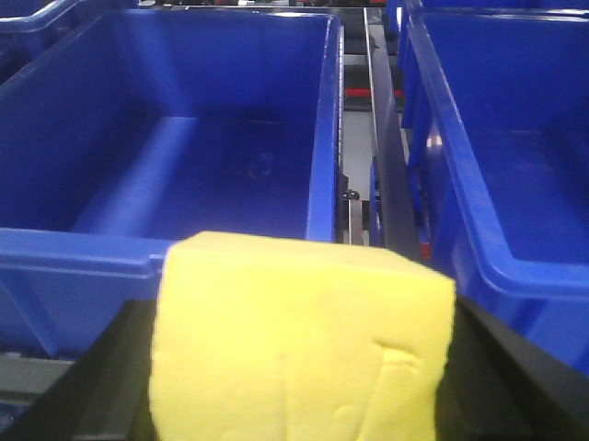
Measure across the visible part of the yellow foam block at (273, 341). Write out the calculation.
Actual size ≈ 5.4 cm
Opposite edges: (153, 334), (447, 353)
Apparent size = √((447 - 153)² + (353 - 334)²) = 295 px
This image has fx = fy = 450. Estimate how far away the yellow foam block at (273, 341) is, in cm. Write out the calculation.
Depth = focal length · actual size / apparent size = 450 · 5.4 / 295 = 8.2 cm
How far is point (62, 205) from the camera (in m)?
0.561
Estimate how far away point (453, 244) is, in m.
0.374
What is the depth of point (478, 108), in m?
0.687
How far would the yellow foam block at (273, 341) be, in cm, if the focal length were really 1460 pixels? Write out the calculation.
Depth = focal length · actual size / apparent size = 1460 · 5.4 / 295 = 26.7 cm
